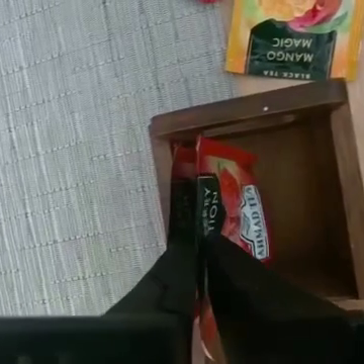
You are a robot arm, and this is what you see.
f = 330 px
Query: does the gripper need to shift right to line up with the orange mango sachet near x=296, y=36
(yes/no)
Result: Yes.
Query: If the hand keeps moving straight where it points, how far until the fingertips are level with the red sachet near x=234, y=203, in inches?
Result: Approximately 0.6 inches.
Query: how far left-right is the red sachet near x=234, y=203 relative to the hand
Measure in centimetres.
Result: 1.5 centimetres to the right.
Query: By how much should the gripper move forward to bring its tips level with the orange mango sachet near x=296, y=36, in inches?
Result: Approximately 3.4 inches.
